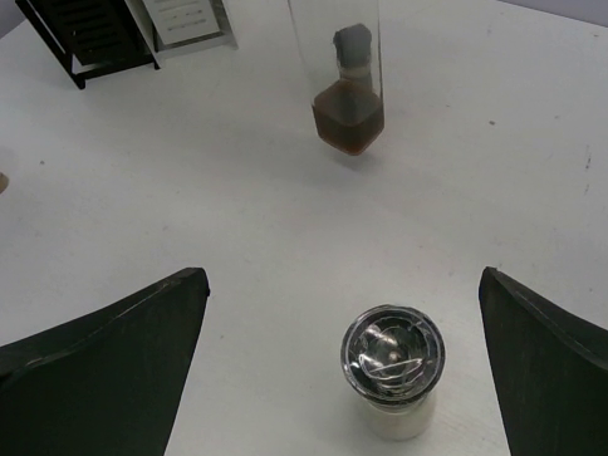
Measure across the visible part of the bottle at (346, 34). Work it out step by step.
Physical span ≈ 6.6 cm
Endpoints: (297, 38), (378, 33)
Apparent span = √((378 − 297)² + (38 − 33)²) = 81 px
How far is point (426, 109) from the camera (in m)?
0.58
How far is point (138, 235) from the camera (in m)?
0.51
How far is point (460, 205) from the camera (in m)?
0.50
